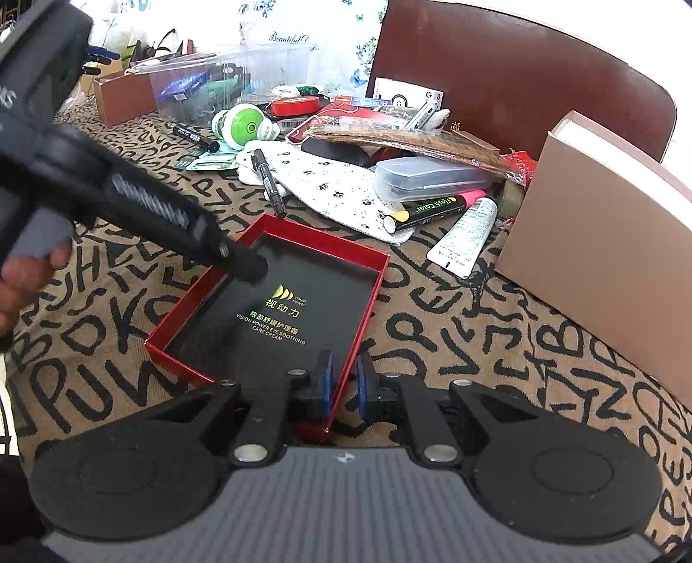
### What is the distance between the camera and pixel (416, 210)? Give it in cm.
Looks like 26.7 cm.

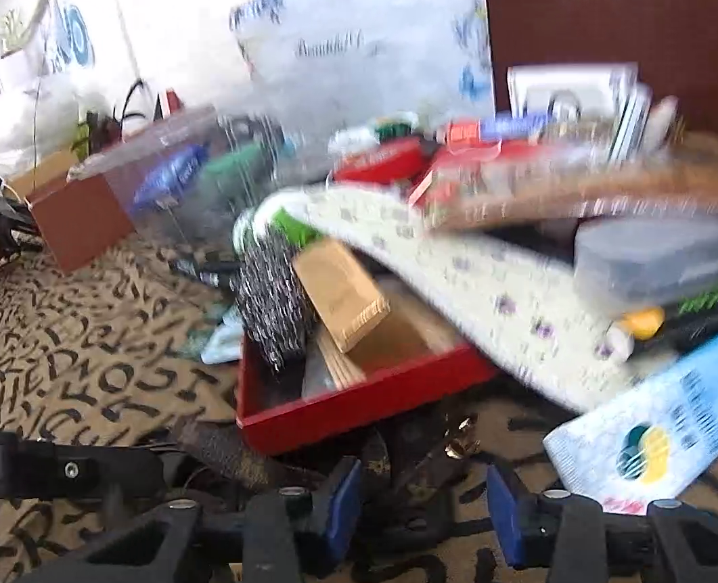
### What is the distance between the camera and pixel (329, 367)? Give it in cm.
Looks like 20.8 cm.

